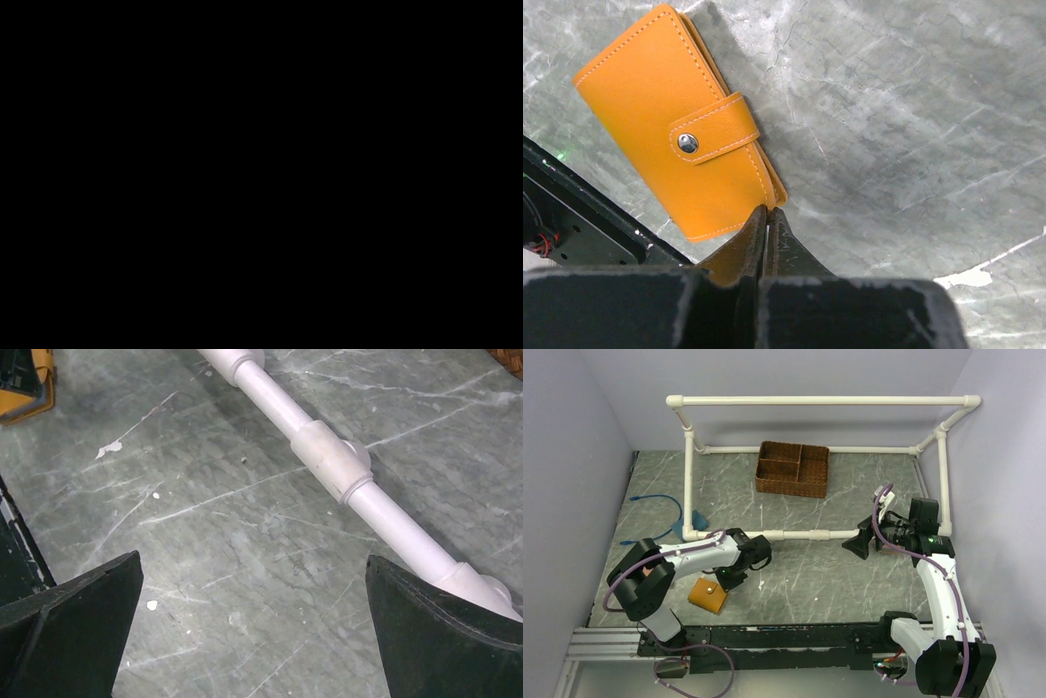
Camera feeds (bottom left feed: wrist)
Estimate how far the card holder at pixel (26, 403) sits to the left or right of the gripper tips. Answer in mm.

left: 268 millimetres

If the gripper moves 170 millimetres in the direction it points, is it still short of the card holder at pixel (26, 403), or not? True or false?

true

